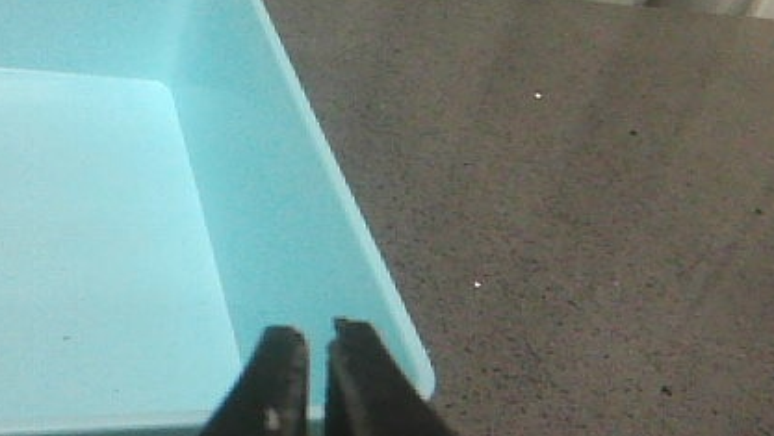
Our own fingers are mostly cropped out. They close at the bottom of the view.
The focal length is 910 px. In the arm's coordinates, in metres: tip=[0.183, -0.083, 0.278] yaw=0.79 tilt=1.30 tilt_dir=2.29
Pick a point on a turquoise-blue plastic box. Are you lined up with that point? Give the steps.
Turquoise-blue plastic box: pixel (32, 182)
Where the gripper would land if lowered vertically: below the picture
Offset right in the picture ≈ -0.076 m
Offset up in the picture ≈ 0.250 m
Picture right, in the arm's axes = (cos(yaw), sin(yaw)) = (cos(0.79), sin(0.79)) = (0.704, 0.710)
Picture up, in the arm's axes = (-sin(yaw), cos(yaw)) = (-0.710, 0.704)
Move = offset right × picture right + offset up × picture up = -0.076 × (0.704, 0.710) + 0.250 × (-0.710, 0.704) = (-0.231, 0.122) m
New position = tip + move = (0.183, -0.083) + (-0.231, 0.122) = (-0.048, 0.039) m
Distance to move = √((-0.231)² + 0.122²) = 0.261 m
Lined up (within 0.02 m)? 0.261 ≥ 0.02, so no
